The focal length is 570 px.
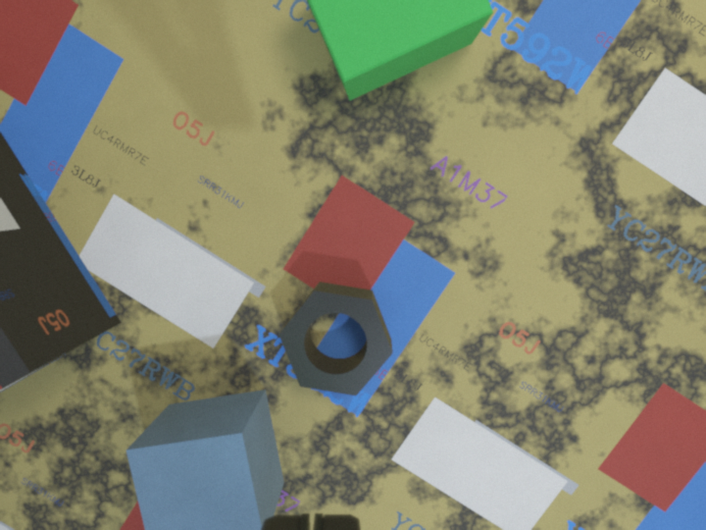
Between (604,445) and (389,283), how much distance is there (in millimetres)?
114

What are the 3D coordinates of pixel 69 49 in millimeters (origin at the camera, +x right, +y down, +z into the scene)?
(-113, -86, 228)

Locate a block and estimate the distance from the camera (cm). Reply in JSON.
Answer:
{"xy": [208, 465], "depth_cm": 20.4}

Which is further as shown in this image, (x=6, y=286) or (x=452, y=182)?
(x=452, y=182)

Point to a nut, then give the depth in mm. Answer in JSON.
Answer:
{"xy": [327, 367], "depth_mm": 227}

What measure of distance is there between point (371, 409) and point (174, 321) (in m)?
0.092

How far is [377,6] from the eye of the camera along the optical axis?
0.180 metres

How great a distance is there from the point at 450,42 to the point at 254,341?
0.458 ft

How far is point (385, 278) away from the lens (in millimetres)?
235

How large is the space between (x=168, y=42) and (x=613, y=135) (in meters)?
0.179

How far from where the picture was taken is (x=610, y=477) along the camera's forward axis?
0.243 meters

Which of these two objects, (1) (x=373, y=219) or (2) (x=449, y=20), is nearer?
(2) (x=449, y=20)

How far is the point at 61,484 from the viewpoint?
0.255 metres

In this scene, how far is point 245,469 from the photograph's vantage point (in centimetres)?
20.4

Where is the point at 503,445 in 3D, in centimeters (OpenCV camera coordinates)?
(6.4, 7.7, 24.3)

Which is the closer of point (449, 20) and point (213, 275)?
point (449, 20)

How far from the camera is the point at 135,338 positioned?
0.244 m

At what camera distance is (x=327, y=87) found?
22.5cm

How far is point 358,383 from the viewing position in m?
0.221
